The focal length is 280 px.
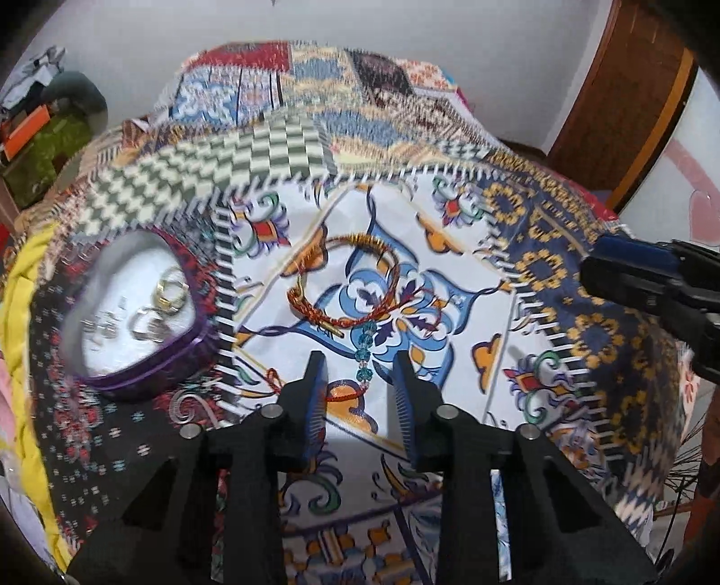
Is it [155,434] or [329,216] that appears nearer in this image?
[155,434]

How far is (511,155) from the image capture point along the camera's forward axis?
0.26m

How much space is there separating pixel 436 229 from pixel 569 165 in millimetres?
2054

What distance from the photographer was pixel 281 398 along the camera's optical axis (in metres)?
0.09

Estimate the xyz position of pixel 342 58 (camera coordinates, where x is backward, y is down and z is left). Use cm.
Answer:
(-48.5, -55.0, 4.5)

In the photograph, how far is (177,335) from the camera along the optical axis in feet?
0.33

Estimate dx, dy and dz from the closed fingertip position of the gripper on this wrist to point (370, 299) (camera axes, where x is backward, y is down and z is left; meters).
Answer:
(-0.030, -0.029, -0.006)

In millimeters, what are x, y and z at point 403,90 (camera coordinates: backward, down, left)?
(-511, -460, -97)

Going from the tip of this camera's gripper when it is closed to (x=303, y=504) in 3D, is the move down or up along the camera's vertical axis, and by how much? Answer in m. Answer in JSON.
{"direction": "down", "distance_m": 0.060}

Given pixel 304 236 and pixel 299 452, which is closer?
pixel 299 452

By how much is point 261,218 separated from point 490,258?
0.17 m

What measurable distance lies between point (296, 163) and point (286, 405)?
0.554 feet

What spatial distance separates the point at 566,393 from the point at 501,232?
0.437 ft

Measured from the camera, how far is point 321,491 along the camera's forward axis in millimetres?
99

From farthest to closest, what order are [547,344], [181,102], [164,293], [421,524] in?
1. [181,102]
2. [547,344]
3. [164,293]
4. [421,524]

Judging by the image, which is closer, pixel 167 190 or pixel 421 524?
pixel 421 524

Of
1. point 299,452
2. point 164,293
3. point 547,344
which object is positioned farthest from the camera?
point 547,344

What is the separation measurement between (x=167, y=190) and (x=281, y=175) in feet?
0.33

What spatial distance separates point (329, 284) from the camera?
16.0 cm

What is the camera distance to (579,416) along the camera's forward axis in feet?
0.38

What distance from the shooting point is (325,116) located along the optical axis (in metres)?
0.27

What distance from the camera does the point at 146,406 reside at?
10.3 centimetres

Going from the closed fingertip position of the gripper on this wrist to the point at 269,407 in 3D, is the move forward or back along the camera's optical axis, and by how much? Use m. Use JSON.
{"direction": "back", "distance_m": 0.052}

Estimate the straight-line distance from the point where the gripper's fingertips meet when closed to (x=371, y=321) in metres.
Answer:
0.03

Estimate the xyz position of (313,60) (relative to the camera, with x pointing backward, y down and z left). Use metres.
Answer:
(-0.476, -0.540, 0.112)

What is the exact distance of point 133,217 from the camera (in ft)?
0.52

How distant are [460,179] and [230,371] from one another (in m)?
0.22
